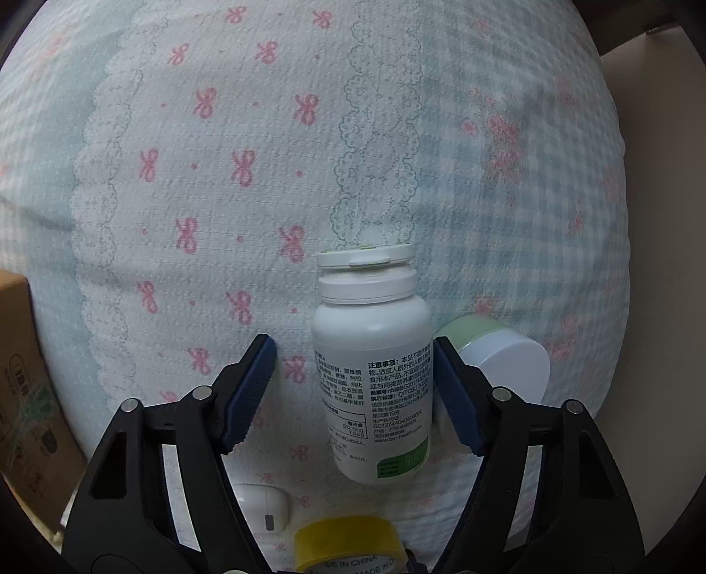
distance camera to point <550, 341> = 0.153 meters
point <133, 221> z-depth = 0.093 meters
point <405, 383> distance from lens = 0.087 meters
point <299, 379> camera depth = 0.123 meters
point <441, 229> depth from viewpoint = 0.124 meters
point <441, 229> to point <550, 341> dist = 0.125 meters
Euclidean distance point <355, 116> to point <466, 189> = 0.064 meters
